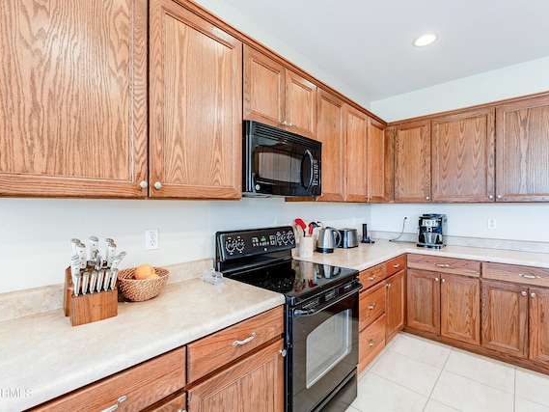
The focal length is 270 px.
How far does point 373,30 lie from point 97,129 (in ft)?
6.62

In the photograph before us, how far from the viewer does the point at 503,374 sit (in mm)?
2104

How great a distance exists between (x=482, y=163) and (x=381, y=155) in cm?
89

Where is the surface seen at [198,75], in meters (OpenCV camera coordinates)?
(-0.36, -0.62, 1.30)

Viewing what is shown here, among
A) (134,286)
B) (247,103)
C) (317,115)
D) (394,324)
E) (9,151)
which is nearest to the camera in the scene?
(9,151)

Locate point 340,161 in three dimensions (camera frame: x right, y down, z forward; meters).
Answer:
(0.55, -0.37, 2.31)

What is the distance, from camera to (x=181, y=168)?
1.24m

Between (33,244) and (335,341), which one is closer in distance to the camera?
(33,244)

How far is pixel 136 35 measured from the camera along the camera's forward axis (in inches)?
42.9

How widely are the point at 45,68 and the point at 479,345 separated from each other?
10.8 feet

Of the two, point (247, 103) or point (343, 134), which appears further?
point (343, 134)

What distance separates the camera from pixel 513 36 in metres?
2.13

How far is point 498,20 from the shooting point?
1.94m

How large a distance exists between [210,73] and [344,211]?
7.02ft

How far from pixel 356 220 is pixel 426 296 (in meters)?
1.04

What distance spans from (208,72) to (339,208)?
203 centimetres

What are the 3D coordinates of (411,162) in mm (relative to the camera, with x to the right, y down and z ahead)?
(1463, -463, 2948)

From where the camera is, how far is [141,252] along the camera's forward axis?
1.44 m

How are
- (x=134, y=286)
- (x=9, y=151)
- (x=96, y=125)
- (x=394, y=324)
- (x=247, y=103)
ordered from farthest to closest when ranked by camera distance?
(x=394, y=324)
(x=247, y=103)
(x=134, y=286)
(x=96, y=125)
(x=9, y=151)

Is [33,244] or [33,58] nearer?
[33,58]

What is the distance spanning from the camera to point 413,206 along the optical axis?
319 cm

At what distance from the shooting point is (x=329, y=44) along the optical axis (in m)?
2.27

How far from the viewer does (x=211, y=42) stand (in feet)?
4.44
